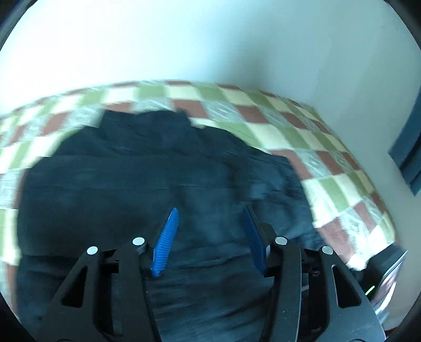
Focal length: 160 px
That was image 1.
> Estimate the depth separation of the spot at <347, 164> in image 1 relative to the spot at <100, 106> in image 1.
8.0 cm
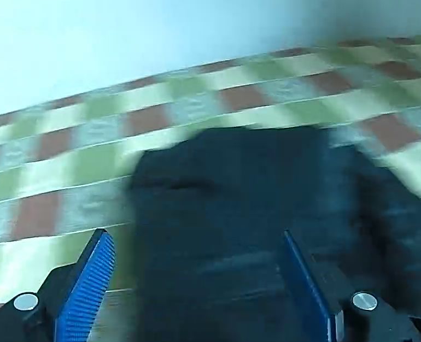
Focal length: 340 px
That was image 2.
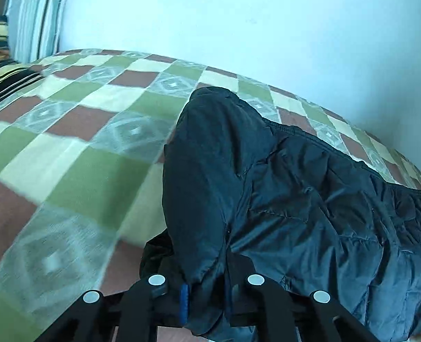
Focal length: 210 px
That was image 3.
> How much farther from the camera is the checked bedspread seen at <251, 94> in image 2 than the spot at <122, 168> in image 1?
45.1 cm
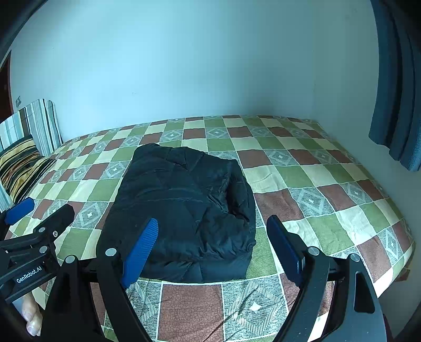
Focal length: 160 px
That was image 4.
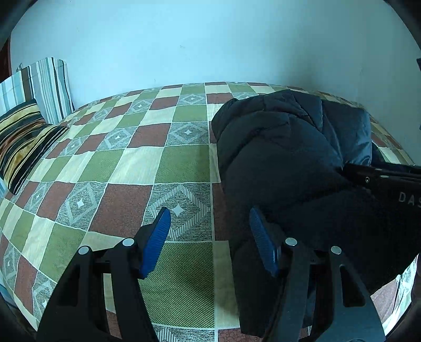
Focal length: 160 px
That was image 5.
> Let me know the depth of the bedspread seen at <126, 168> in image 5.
29.2 cm
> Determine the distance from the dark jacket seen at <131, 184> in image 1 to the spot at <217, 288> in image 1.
17.3 cm
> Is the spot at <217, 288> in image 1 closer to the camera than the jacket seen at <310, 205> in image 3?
Yes
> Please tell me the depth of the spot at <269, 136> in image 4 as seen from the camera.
64.6 cm
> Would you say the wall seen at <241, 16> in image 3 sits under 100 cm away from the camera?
Yes
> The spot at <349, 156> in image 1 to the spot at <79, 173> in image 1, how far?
82.3 cm
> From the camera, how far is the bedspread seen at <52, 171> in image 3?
20.5 cm
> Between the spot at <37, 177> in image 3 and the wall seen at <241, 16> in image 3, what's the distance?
67.1 cm
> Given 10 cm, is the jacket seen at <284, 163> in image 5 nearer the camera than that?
No
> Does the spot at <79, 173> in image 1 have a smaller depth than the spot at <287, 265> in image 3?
No
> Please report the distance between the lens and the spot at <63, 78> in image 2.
81.6 cm
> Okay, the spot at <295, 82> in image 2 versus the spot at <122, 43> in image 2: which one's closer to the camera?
The spot at <295, 82> in image 2
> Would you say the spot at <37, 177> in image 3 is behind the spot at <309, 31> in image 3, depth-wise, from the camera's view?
No
